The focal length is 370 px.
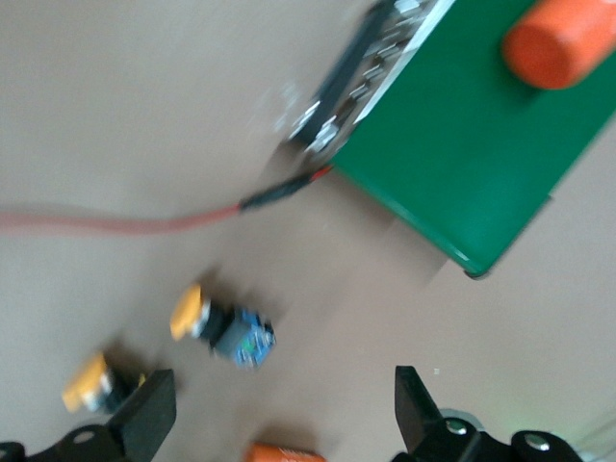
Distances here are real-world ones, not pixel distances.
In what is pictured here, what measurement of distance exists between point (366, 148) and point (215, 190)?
0.122 m

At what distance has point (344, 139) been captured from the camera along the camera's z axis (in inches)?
8.74

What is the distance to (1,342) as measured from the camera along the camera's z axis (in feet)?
0.930

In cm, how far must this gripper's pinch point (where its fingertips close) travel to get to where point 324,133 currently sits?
13.7

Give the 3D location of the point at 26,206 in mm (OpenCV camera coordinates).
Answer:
(-199, -20, 258)

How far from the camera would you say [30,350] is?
29.0cm

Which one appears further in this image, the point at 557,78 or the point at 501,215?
the point at 501,215

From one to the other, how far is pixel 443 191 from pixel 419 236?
0.304 feet

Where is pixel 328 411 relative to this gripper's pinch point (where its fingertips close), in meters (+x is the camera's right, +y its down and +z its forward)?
(0.028, 0.116, 0.211)

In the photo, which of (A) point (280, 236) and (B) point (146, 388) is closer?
(B) point (146, 388)

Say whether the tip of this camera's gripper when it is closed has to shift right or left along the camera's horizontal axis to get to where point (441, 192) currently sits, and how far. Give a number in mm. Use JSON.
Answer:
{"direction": "right", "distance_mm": 98}

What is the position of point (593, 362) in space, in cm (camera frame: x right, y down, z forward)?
(33.9, 15.3, 44.3)

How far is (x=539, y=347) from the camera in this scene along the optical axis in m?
0.415

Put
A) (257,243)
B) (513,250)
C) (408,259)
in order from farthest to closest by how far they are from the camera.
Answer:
(513,250) → (408,259) → (257,243)

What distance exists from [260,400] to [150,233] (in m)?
0.189

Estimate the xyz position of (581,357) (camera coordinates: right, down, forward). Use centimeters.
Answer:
(32.0, 14.5, 43.6)

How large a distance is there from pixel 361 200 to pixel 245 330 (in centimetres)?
14.1

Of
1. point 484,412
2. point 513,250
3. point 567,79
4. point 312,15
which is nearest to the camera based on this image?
point 567,79

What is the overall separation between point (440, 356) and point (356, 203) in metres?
0.195

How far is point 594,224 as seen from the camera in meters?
0.378

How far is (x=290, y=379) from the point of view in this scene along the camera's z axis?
0.353 metres

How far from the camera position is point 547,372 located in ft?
1.415

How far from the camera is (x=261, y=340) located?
0.302m

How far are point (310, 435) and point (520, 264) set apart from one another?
275mm

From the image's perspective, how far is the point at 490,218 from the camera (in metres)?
0.262

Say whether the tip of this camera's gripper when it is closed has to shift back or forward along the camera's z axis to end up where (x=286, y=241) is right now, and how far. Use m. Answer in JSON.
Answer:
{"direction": "forward", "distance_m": 0.145}

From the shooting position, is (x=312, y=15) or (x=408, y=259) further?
(x=408, y=259)
